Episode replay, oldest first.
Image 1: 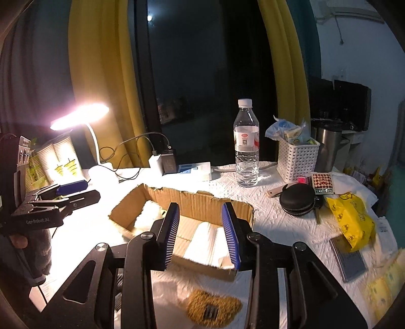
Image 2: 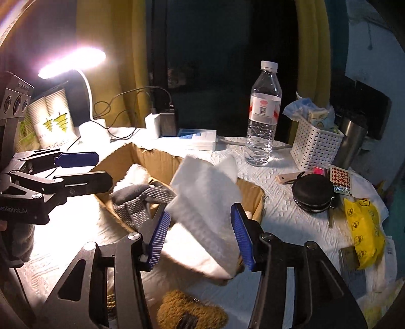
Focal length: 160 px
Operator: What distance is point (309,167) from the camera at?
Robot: About 303 mm.
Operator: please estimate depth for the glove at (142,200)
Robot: About 207 mm.
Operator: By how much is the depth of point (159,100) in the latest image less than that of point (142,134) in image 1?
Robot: 265 mm.
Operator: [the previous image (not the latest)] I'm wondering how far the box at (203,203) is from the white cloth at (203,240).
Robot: About 75 mm.
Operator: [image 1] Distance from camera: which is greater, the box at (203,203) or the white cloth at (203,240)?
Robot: The box.
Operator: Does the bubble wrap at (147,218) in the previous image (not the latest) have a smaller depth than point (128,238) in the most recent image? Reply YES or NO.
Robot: NO.
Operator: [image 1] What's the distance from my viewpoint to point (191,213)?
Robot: About 321 mm.
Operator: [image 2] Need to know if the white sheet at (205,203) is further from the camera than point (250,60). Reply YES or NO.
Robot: NO.
